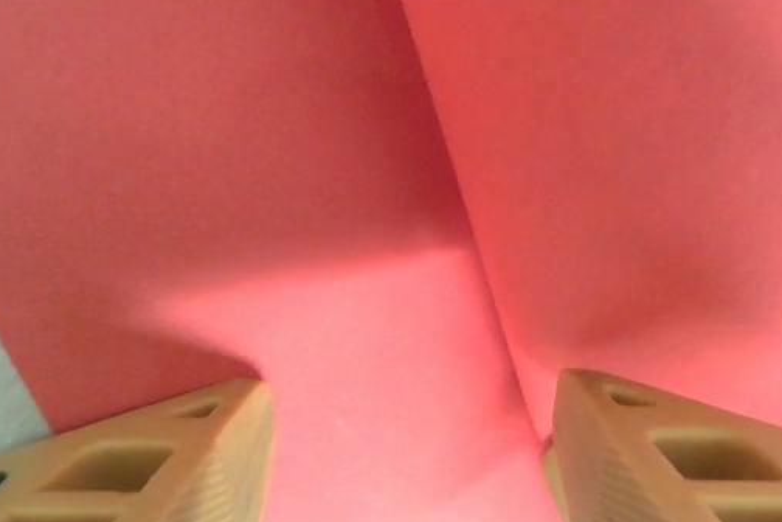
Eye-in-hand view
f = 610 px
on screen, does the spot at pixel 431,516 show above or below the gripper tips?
below
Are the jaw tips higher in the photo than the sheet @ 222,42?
no
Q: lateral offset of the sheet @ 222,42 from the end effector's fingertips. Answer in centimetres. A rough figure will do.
left 2
